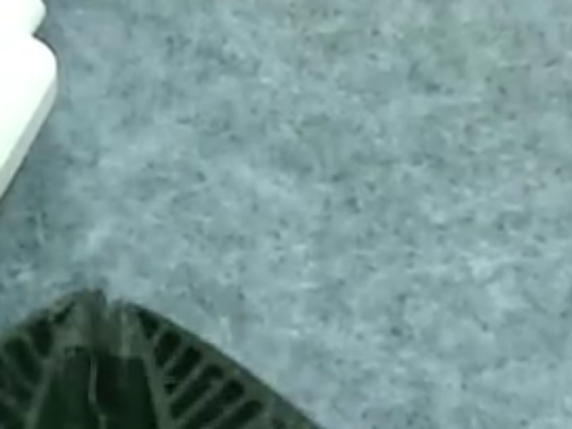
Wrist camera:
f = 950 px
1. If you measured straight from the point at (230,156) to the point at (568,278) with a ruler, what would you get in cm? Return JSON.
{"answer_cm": 6.0}
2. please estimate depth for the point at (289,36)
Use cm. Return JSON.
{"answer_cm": 15.9}
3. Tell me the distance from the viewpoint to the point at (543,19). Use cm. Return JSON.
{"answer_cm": 17.3}
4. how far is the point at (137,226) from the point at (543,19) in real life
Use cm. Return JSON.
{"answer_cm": 8.2}
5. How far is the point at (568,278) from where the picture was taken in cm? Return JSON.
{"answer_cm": 16.6}
